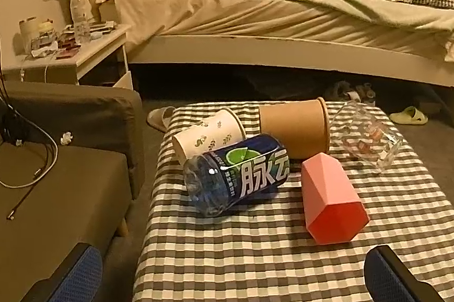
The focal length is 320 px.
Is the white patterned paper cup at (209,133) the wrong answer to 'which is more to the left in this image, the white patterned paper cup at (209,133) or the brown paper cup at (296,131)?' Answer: no
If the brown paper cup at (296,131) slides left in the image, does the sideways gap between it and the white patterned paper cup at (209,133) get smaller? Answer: yes
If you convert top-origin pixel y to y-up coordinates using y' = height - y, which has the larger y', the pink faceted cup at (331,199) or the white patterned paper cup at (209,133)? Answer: the white patterned paper cup
